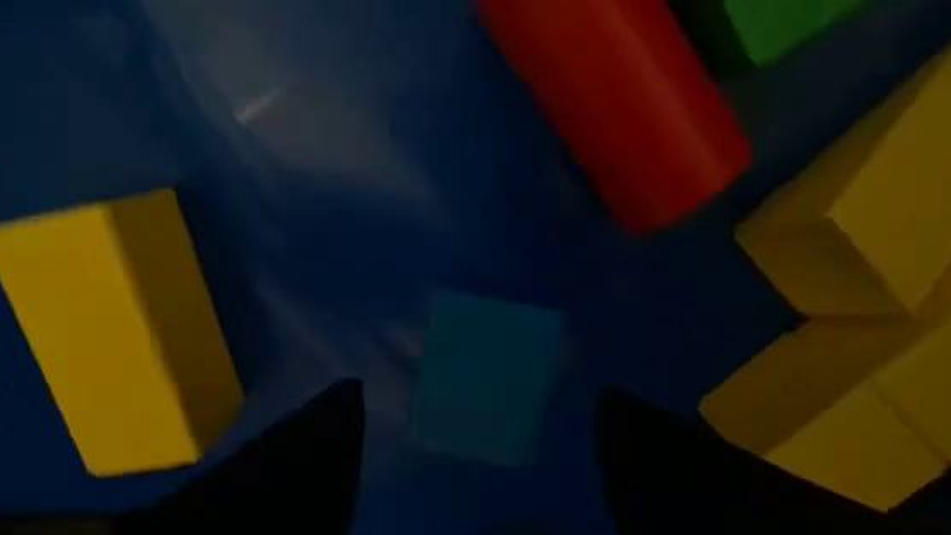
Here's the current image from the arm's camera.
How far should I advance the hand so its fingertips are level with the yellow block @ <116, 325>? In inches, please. 0.6 in
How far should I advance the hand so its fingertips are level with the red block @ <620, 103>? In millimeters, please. 21 mm
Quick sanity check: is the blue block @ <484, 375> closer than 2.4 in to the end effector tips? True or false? True
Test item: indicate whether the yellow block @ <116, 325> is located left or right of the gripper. Left
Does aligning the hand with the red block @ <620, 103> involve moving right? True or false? True
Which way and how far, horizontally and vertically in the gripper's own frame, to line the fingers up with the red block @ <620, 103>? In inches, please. Right: 1.1 in / up: 2.2 in
